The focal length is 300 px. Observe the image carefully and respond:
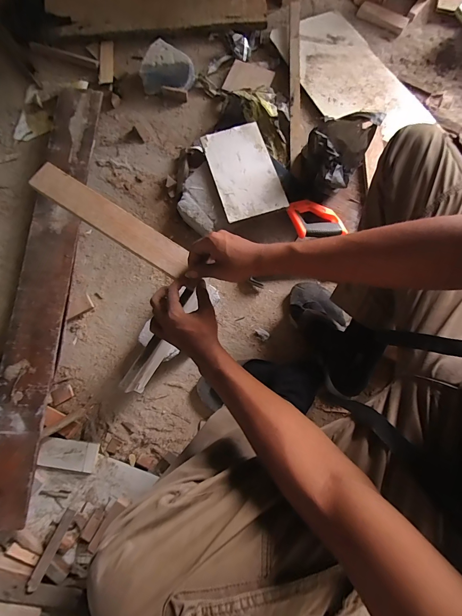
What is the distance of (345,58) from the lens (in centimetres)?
88.5

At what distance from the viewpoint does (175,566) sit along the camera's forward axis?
285 millimetres

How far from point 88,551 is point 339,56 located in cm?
139.9

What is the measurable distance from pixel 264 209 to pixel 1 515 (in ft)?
2.679

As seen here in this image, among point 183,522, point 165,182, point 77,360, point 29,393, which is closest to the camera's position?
point 183,522

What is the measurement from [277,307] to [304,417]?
15.68 inches

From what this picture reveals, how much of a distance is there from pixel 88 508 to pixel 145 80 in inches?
42.33

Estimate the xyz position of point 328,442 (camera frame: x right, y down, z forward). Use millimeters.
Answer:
(106, 146, 326)

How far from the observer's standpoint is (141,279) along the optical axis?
745 mm

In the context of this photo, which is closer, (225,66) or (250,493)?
(250,493)

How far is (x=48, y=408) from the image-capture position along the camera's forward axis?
0.671 m

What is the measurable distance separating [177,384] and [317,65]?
97.7cm

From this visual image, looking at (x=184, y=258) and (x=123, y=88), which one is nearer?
(x=184, y=258)

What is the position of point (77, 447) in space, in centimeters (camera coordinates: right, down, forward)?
(-33.2, 30.2, 64.8)

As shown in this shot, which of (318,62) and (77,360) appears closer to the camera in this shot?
(77,360)

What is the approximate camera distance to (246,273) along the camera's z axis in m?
0.424

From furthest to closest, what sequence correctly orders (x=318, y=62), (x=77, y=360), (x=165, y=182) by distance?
(x=318, y=62), (x=165, y=182), (x=77, y=360)

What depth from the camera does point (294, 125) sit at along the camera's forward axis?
831mm

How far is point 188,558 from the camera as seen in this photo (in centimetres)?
28.9

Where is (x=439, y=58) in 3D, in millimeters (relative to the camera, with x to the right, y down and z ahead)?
(620, -741, 889)

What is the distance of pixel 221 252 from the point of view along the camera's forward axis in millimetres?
428

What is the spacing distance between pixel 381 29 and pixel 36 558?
5.330ft

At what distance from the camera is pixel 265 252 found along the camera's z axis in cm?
40.8
